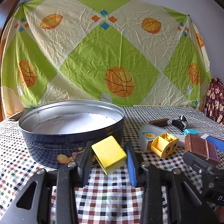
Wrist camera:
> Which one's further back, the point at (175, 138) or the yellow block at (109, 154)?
point at (175, 138)
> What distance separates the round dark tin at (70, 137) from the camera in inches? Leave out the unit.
5.3
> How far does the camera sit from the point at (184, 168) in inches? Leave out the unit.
5.8
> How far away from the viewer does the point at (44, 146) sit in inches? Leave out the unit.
5.1
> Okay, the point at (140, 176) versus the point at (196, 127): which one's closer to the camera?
point at (140, 176)
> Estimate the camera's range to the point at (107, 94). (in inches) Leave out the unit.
21.4
